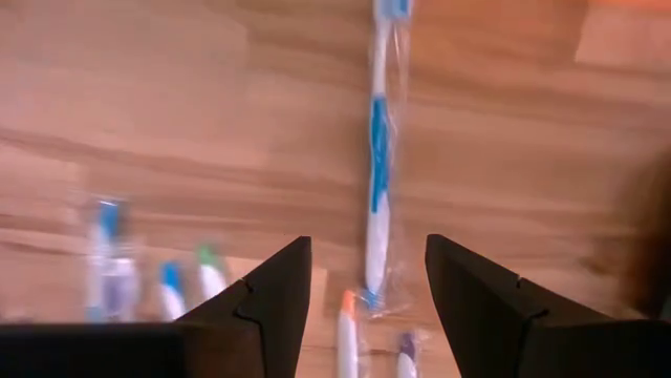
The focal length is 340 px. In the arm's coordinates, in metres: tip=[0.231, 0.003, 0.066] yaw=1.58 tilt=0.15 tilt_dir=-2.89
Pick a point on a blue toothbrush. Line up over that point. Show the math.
Blue toothbrush: at (379, 158)
Spot straight below the gripper: (367, 191)
Error right in the image ≈ 0.006 m
Error up in the image ≈ 0.018 m
Image right, in the arm's axes = (cos(yaw), sin(yaw)) = (cos(1.58), sin(1.58)) = (-0.009, 1.000)
Image up, in the arm's axes = (-sin(yaw), cos(yaw)) = (-1.000, -0.009)
Move = error right × image right + error up × image up = 0.006 × (-0.009, 1.000) + 0.018 × (-1.000, -0.009) = (-0.018, 0.006) m
Goal = tip + move = (0.231, 0.003) + (-0.018, 0.006) = (0.213, 0.009) m
Distance to move = √((-0.018)² + 0.006²) = 0.019 m
Lined up before moving (within 0.02 m)? 0.019 < 0.02, so yes
